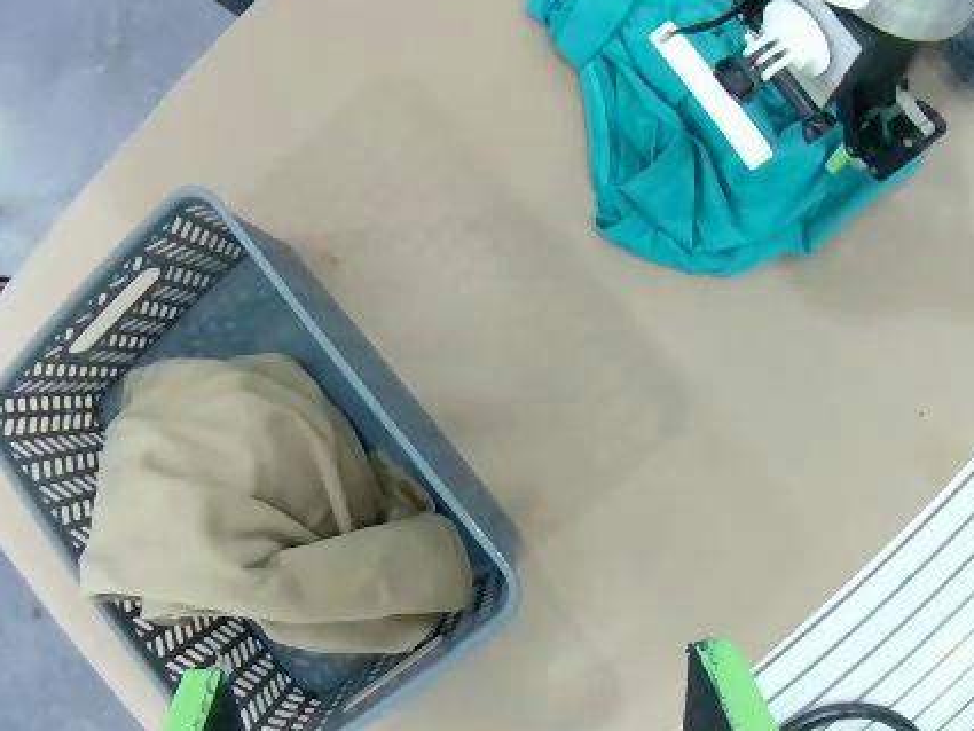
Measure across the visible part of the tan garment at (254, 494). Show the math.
True size ≈ 21.5 cm
Opposite edges: (102, 464), (457, 535)
Size in the image = sqrt((457 - 102)^2 + (535 - 464)^2) = 362 px
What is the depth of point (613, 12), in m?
0.488
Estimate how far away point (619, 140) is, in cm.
51.3
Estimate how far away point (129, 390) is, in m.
0.534
